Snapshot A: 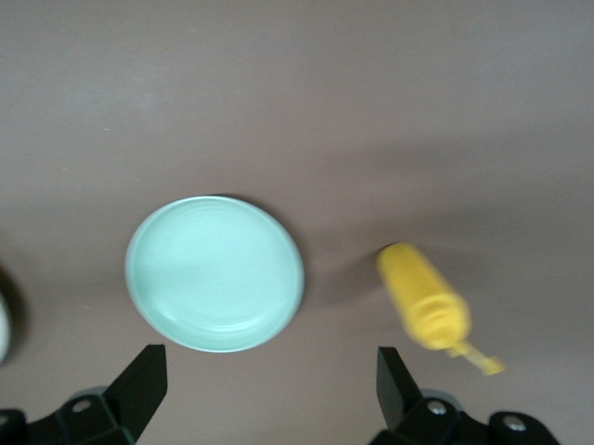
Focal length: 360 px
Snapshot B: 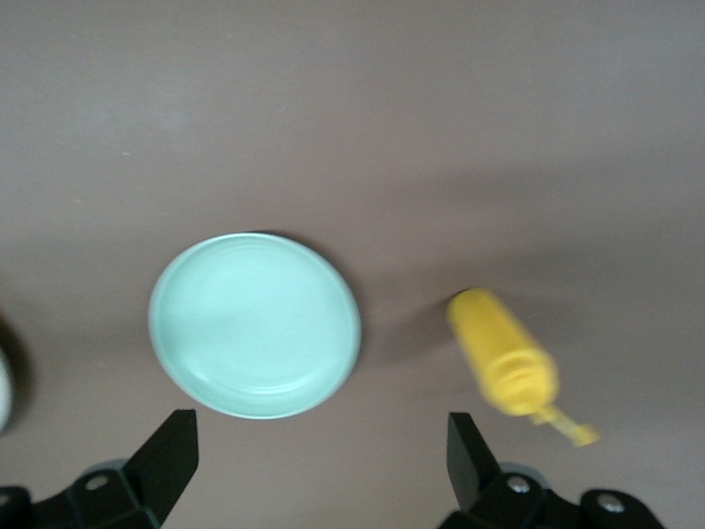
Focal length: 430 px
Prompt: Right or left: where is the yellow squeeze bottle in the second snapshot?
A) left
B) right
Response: B)

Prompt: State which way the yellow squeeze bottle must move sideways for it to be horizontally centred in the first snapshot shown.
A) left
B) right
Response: A)

